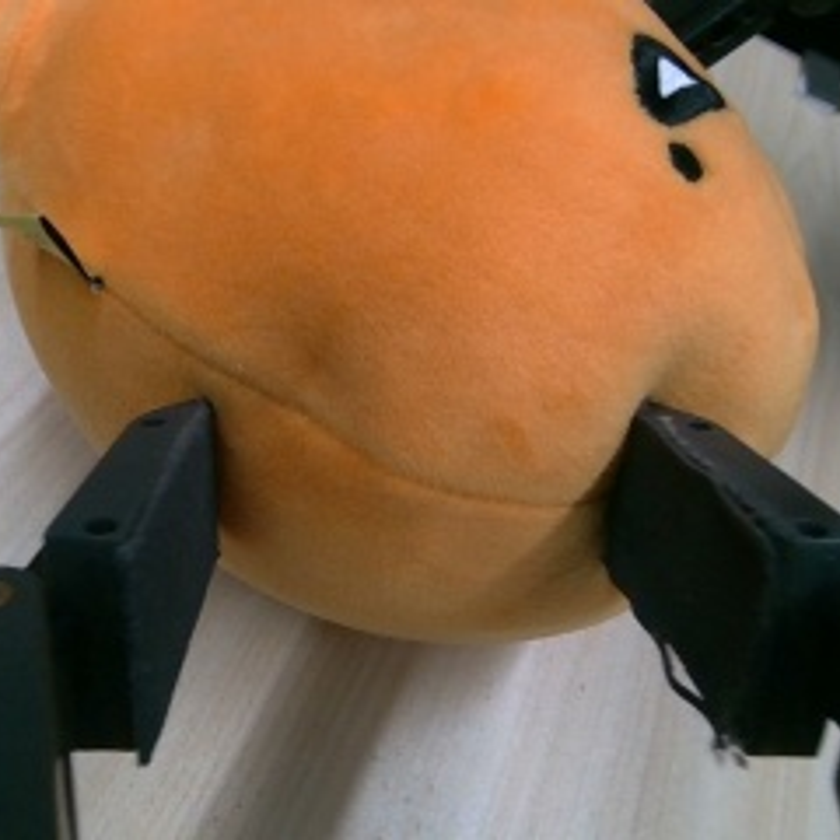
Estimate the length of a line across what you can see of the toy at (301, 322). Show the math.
Physical size ≈ 11.1 cm
Endpoints: (22, 322), (817, 322)
Size in the image = 817 - 22 = 795 px
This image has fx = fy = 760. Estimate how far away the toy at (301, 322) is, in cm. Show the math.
Distance from the camera = focal length × physical size / size in the image = 760 × 11.1 / 795 = 10.6 cm
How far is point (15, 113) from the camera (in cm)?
9.8
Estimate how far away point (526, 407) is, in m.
0.088
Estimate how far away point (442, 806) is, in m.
0.143
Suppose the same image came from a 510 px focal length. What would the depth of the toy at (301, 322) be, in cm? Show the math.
Distance from the camera = focal length × physical size / size in the image = 510 × 11.1 / 795 = 7.1 cm
